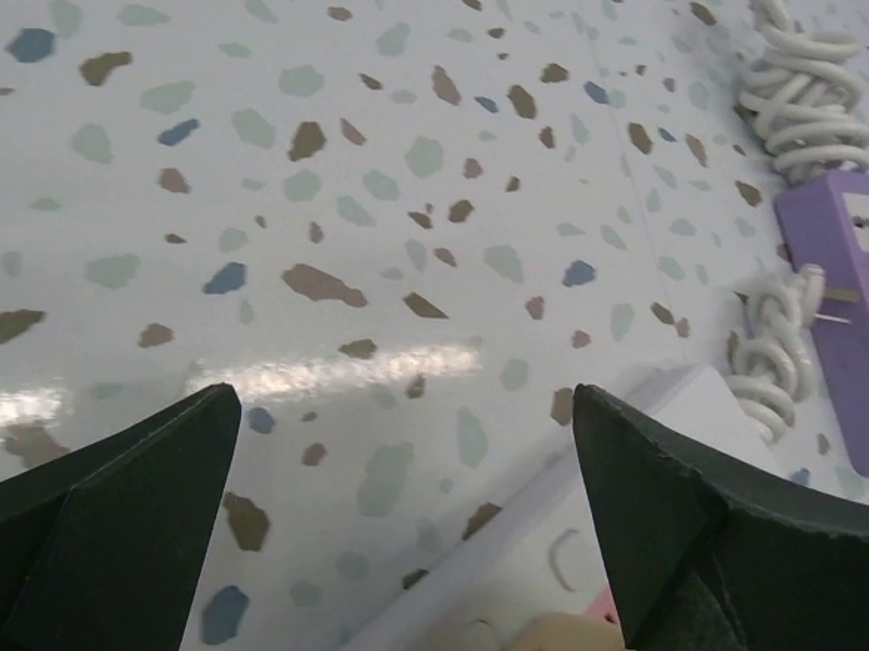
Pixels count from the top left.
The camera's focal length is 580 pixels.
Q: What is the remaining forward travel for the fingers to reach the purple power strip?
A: 14.7 cm
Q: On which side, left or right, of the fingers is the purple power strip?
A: right
